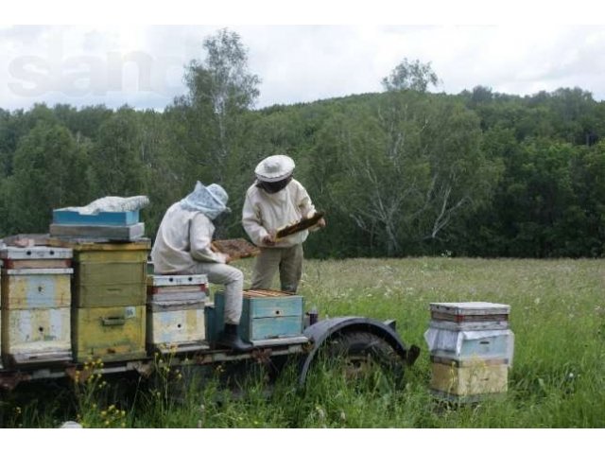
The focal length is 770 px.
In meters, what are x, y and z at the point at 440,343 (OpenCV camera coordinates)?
(1.21, 1.03, 6.79)

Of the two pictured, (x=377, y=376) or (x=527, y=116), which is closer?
(x=377, y=376)

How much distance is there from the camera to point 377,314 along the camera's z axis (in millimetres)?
10742

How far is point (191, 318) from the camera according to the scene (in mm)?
5727

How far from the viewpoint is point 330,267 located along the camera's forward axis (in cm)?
2666

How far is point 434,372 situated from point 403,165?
38.8 metres

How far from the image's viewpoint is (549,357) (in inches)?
313

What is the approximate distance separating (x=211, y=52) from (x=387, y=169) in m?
13.2

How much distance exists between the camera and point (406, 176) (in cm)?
4506

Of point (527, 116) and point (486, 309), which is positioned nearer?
point (486, 309)

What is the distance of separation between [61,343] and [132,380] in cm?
92

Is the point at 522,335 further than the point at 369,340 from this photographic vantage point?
Yes

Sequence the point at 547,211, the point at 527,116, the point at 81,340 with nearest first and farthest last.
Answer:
the point at 81,340
the point at 547,211
the point at 527,116

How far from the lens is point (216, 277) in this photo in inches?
239

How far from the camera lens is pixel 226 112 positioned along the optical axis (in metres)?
37.2

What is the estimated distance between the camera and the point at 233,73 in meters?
37.6

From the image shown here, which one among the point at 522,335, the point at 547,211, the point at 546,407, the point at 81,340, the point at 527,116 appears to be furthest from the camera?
the point at 527,116

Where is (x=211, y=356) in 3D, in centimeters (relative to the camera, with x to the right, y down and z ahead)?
(-69, 98, 581)

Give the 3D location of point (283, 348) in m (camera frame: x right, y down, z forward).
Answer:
(-0.16, 0.99, 6.24)

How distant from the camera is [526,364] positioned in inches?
307

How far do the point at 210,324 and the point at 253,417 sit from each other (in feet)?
3.06

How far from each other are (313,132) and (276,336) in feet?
185

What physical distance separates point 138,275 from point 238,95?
32420mm
